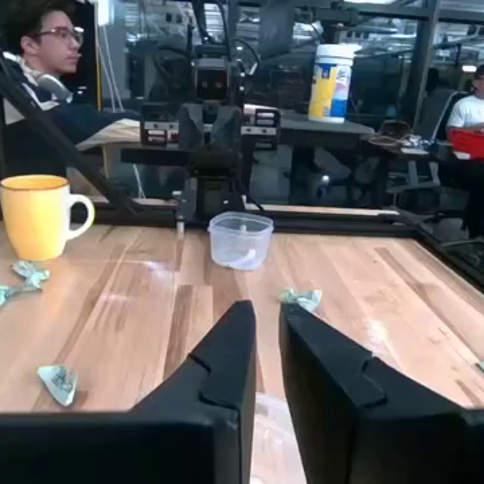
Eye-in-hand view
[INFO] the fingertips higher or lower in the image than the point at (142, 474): Higher.
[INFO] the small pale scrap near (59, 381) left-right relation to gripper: Left.
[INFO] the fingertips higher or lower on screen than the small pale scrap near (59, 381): Higher.
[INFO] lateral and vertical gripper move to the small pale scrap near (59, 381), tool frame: Left: 152 mm and down: 180 mm.
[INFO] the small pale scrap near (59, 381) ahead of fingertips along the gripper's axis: 204 mm.
